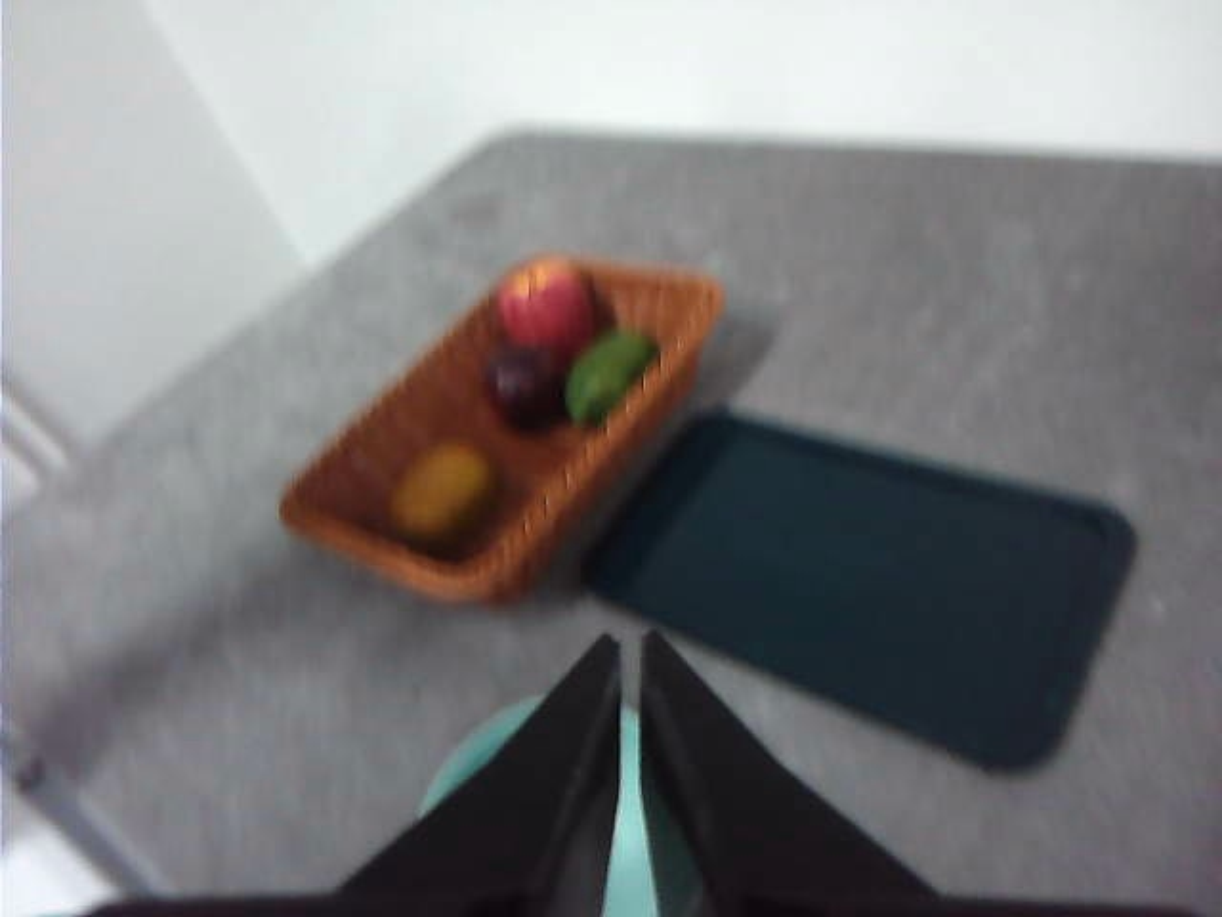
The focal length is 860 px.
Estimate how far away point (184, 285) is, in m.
1.360
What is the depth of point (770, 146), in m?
0.830
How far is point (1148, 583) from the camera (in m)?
0.423
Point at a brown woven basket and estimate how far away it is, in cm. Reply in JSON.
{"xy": [508, 547], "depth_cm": 47.1}
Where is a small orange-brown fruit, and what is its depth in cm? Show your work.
Position in the image: (443, 490)
Edge pixels: (405, 537), (483, 453)
Apparent size = sqrt((483 - 405)^2 + (537 - 453)^2) = 115 px
Real size: about 7.0 cm
Distance from the camera = focal length * real size / apparent size = 860 * 7.0 / 115 = 52.3 cm
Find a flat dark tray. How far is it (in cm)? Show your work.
Position in the image: (867, 583)
Edge pixels: (648, 479), (1093, 656)
Apparent size = sqrt((1093 - 648)^2 + (656 - 479)^2) = 479 px
Real size: about 26.4 cm
Distance from the camera = focal length * real size / apparent size = 860 * 26.4 / 479 = 47.4 cm
